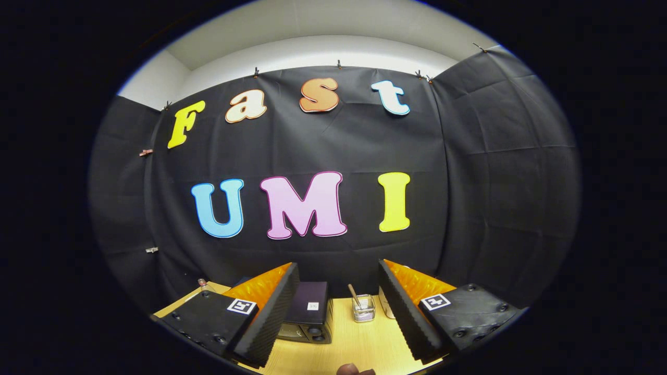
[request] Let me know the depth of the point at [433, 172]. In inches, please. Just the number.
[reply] 29.2
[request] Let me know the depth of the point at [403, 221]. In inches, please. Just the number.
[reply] 28.8
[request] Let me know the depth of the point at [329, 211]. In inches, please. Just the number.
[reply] 27.5
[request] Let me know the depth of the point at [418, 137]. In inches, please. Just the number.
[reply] 28.8
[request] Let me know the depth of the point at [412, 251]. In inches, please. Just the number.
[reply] 29.1
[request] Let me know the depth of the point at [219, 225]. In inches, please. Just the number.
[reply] 25.5
